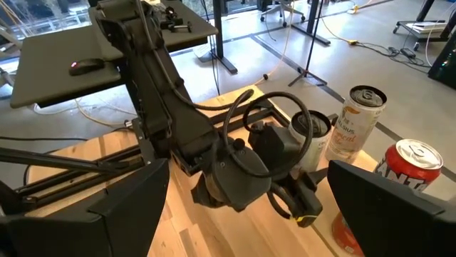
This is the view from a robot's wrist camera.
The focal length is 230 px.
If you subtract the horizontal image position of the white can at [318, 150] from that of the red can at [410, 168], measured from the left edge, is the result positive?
Yes.

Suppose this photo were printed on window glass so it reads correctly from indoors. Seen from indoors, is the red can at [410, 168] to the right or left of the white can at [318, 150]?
Right.

